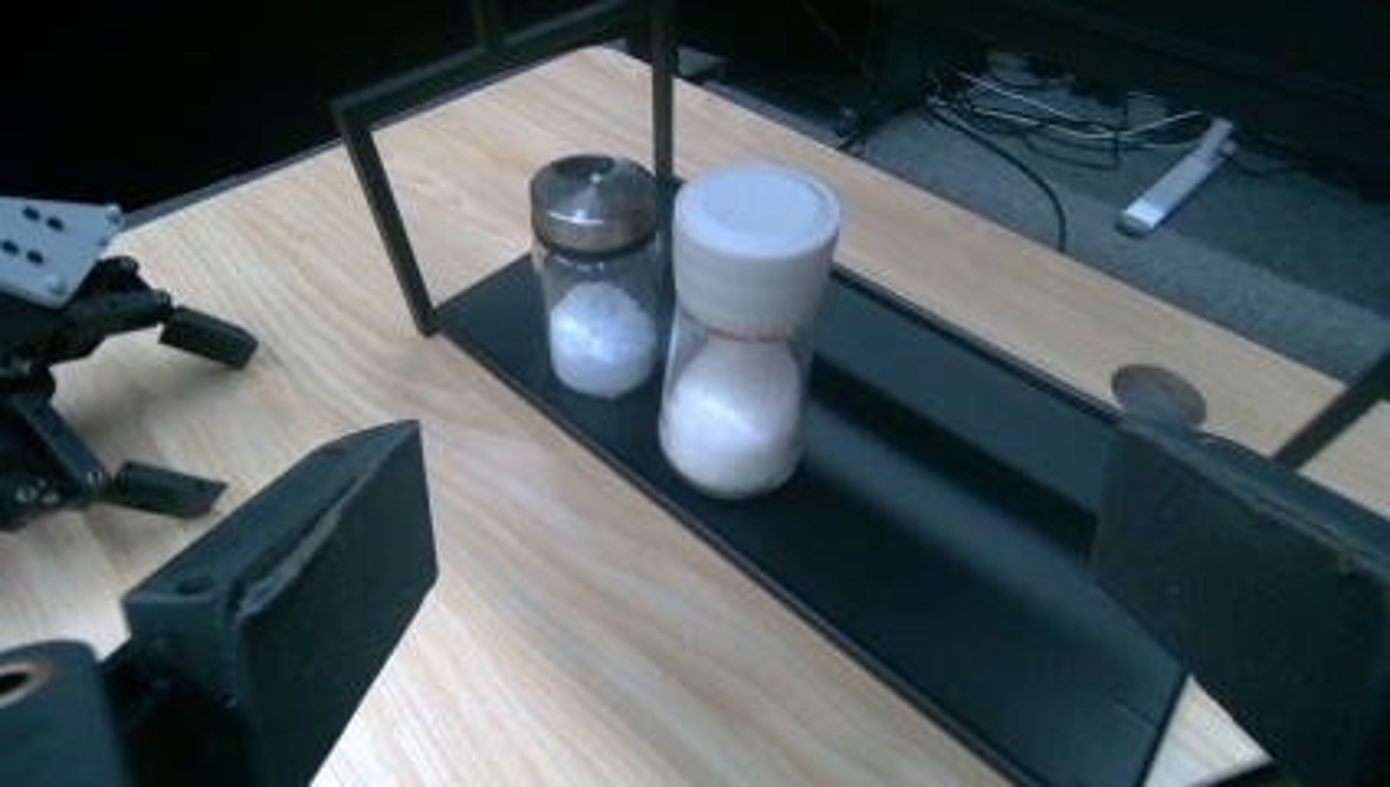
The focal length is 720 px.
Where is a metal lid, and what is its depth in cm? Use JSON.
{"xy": [595, 204], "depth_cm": 28.7}
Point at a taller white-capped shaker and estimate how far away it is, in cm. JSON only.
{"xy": [745, 329], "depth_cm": 24.5}
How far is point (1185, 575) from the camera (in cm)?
8.0
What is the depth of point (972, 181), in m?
1.84
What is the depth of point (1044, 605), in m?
0.29
